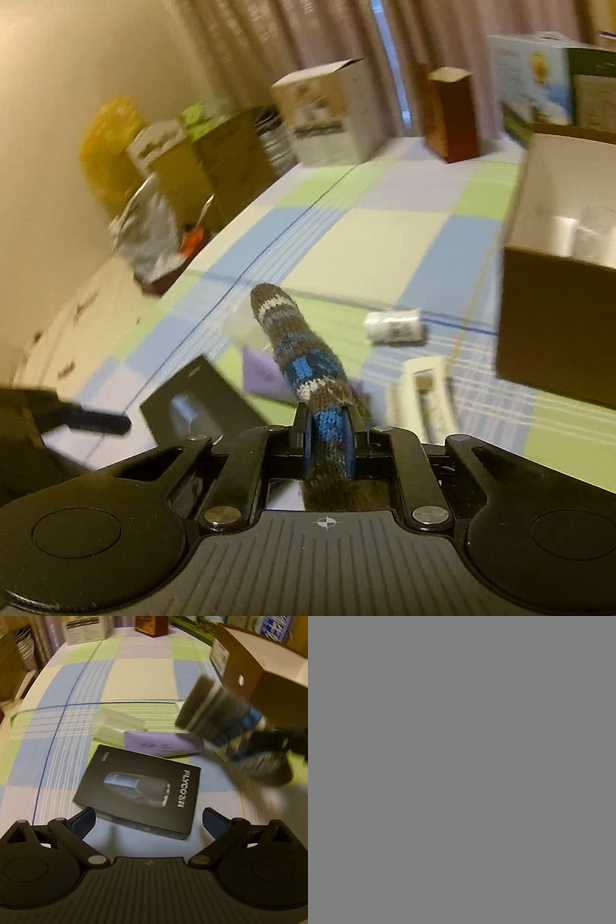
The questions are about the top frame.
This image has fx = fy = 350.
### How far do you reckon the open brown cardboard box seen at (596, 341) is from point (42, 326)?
approx 1871 mm

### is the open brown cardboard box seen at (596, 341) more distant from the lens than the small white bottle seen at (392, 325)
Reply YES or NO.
NO

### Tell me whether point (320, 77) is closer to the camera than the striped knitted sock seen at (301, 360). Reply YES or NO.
NO

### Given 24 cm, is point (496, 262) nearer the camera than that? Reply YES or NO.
NO

